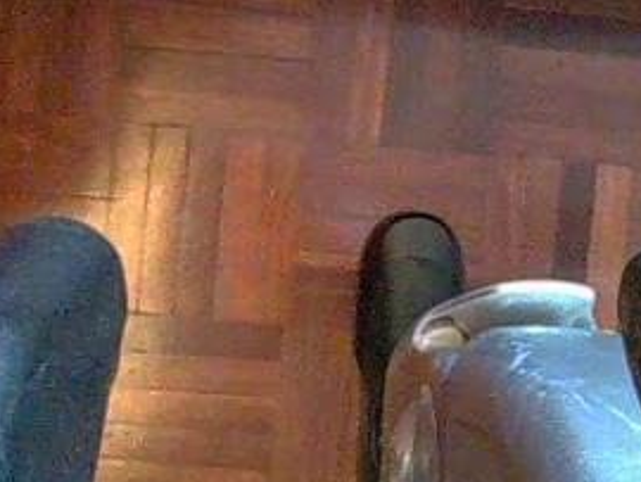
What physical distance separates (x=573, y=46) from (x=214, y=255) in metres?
0.281

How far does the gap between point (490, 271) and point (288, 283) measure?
0.139 meters

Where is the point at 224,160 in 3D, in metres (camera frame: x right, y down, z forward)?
(-0.066, -0.055, 0.640)

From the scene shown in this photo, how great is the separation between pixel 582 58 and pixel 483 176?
105 mm

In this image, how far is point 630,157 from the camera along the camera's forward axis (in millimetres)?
652

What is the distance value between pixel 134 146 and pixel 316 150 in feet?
0.403

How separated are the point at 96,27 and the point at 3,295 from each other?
58.2cm

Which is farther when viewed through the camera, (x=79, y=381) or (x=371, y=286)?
(x=371, y=286)

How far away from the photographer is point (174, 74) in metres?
0.633

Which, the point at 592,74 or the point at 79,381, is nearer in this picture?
the point at 79,381

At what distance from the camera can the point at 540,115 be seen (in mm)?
647

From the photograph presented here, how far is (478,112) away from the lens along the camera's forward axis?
2.118 ft

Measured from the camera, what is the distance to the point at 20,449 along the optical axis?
6.4cm

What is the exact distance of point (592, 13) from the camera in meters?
0.642

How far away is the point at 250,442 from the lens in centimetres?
65.6

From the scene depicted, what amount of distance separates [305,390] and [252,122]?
0.186 metres

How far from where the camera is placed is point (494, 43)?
64.1 centimetres

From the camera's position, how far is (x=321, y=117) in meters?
0.640

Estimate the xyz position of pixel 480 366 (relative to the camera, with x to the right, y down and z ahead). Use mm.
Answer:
(42, 33, 253)

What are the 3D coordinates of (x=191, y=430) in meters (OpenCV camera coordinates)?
(-0.089, 0.130, 0.654)
